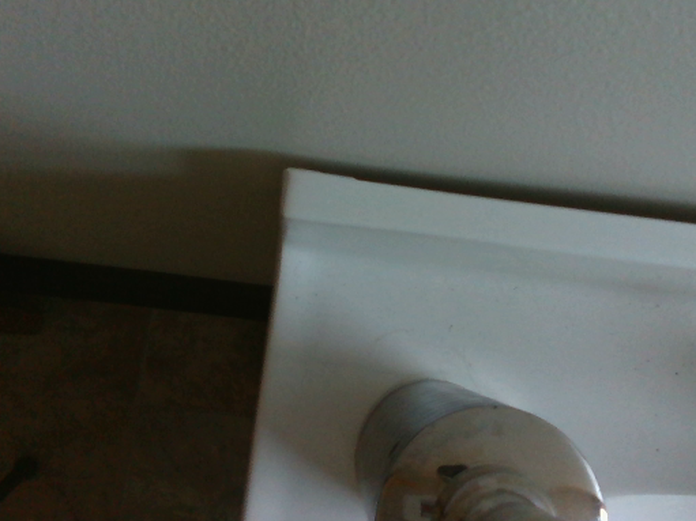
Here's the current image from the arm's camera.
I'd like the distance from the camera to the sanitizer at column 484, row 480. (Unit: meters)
around 0.20m
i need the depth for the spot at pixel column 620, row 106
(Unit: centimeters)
around 21cm
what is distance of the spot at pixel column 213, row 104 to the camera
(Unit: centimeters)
around 26cm
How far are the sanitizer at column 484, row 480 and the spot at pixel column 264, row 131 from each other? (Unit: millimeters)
around 141mm
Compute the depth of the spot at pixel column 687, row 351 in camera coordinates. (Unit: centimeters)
around 37cm
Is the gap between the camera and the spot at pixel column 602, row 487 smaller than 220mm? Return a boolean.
false
